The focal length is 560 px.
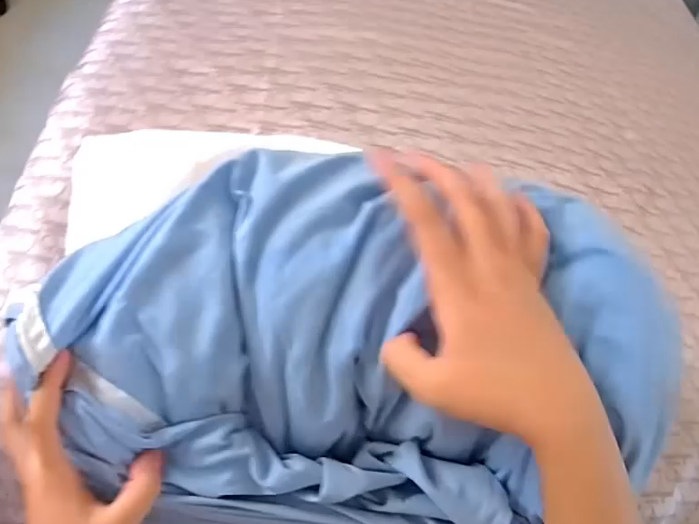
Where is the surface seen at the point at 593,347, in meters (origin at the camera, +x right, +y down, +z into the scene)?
(0.152, 0.048, 0.315)

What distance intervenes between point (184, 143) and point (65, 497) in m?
0.36

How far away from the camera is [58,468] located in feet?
0.88

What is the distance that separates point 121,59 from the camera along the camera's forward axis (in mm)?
582

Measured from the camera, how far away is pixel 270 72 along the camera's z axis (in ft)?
2.02

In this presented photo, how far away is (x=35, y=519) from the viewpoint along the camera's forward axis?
266 millimetres

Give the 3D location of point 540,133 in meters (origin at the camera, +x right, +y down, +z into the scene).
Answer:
(0.250, -0.165, 0.672)

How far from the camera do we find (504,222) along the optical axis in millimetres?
314

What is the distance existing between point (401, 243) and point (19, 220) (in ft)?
1.21

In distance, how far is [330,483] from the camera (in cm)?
31.1

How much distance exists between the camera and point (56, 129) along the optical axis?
517 mm

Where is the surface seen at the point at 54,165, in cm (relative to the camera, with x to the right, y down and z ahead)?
(-29.3, -10.3, 49.8)

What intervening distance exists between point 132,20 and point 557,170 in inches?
21.84

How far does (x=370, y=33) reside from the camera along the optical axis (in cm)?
68.8

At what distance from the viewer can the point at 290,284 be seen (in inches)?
11.85

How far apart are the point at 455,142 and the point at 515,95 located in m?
0.15
